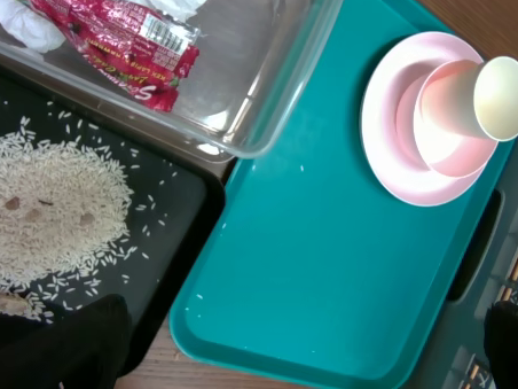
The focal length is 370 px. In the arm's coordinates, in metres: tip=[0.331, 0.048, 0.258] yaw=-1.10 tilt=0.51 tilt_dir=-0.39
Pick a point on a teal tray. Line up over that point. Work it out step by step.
Teal tray: pixel (312, 296)
Where the gripper would land: (194, 184)
Offset right in the image ≈ 0.119 m
Offset up in the image ≈ -0.127 m
Image right, in the arm's axes = (cos(yaw), sin(yaw)) = (cos(-1.10), sin(-1.10)) = (0.454, -0.891)
Image up, in the arm's axes = (-sin(yaw), cos(yaw)) = (0.891, 0.454)
Move = offset right × image right + offset up × image up = 0.119 × (0.454, -0.891) + (-0.127) × (0.891, 0.454) = (-0.059, -0.164) m
New position = tip + move = (0.331, 0.048) + (-0.059, -0.164) = (0.272, -0.116) m
Length of the move = √((-0.059)² + (-0.164)²) = 0.174 m
Already lined up (within 0.02 m)? 0.174 ≥ 0.02, so no
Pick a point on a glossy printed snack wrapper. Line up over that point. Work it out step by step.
Glossy printed snack wrapper: pixel (139, 48)
Where the gripper would land: (194, 184)
Offset right in the image ≈ -0.041 m
Offset up in the image ≈ 0.107 m
Image right, in the arm's axes = (cos(yaw), sin(yaw)) = (cos(-1.10), sin(-1.10)) = (0.454, -0.891)
Image up, in the arm's axes = (-sin(yaw), cos(yaw)) = (0.891, 0.454)
Move = offset right × image right + offset up × image up = -0.041 × (0.454, -0.891) + 0.107 × (0.891, 0.454) = (0.077, 0.085) m
New position = tip + move = (0.331, 0.048) + (0.077, 0.085) = (0.408, 0.133) m
Length of the move = √(0.077² + 0.085²) = 0.115 m
Already lined up (within 0.02 m)? 0.115 ≥ 0.02, so no
